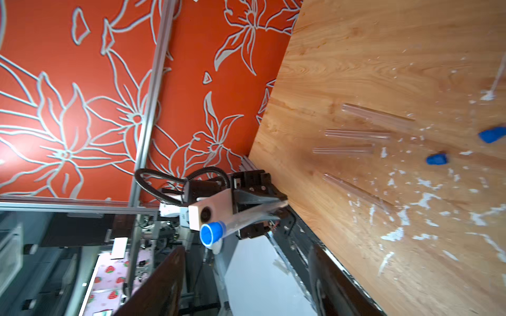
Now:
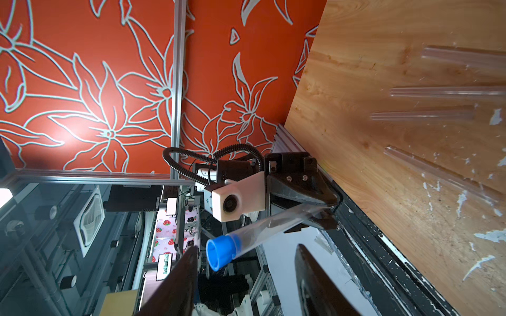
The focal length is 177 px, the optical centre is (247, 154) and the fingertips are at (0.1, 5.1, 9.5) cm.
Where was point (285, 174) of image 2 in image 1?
[248, 187]
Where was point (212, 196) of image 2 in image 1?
[189, 210]
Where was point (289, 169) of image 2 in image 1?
[251, 183]
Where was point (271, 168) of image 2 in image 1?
[236, 184]
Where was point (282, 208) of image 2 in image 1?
[248, 209]
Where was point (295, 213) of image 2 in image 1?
[258, 211]
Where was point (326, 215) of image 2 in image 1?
[281, 212]
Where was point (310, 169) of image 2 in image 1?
[266, 182]
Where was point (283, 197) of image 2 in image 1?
[248, 203]
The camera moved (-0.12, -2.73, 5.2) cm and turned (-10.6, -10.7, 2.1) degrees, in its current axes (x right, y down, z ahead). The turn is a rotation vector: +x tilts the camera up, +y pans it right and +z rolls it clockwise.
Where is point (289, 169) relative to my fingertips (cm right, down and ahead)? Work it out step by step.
In image 1: (251, 183)
Lens distortion: small, but non-square pixels can throw off triangulation
Estimated depth ≈ 21.1 cm
Right of the camera = (x − centre x) × depth / focal length = (289 − 247) × 21.1 / 177 = 5.0 cm
Down from the camera = (y − centre y) × depth / focal length = (169 − 154) × 21.1 / 177 = 1.8 cm
From the fingertips = (right, down, depth) − fingertips = (5.0, 1.8, 21.1) − (0.1, 5.1, 9.5) = (4.9, -3.3, 11.6) cm
Between the fingers? no
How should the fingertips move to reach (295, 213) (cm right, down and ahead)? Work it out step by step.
In image 1: (258, 211)
Lens distortion: small
With the camera's turn undone = (258, 211) rotated by (10.6, 10.7, -2.1) degrees = (292, 177)
Disparity in y = 177 − 213 = -36 px
Pixels from centre = 177 − 154 = 23 px
Depth = (focal length × move down − pixels from centre × move ahead) / disparity = (177 × (-2.73) − 23 × 5.2) / (-36) = (-483.21 − 119.6) / (-36) = -602.81 / (-36) = 16.7 cm
Right of the camera ≈ 4.6 cm
Down from the camera ≈ 5.3 cm
From the fingertips = (right, down, depth) − fingertips = (4.6, 5.3, 16.7) − (0.1, 5.1, 9.5) = (4.5, 0.2, 7.2) cm
Between the fingers? no
